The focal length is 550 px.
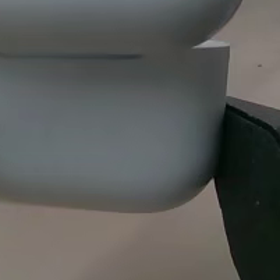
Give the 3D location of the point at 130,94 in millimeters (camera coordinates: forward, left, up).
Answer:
(87, 2, 7)

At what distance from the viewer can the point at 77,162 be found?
0.295ft

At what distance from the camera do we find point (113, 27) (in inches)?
2.91

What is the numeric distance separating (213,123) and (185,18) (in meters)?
0.023

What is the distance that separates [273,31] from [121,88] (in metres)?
0.232

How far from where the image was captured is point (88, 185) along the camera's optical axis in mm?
91

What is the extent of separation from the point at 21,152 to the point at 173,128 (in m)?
0.025

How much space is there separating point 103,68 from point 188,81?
0.013 m

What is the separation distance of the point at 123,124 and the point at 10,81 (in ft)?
0.063

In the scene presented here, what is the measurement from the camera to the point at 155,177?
9.0 centimetres

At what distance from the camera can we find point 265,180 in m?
0.081

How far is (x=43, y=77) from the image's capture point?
85 millimetres

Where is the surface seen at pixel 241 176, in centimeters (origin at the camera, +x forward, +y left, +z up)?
(8.9, -1.5, -0.5)

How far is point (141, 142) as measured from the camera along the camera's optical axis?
8.9cm

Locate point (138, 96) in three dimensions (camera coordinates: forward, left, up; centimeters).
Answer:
(8.7, 0.0, 0.7)

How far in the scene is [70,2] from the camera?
0.071 metres

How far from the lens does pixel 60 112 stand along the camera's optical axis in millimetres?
87
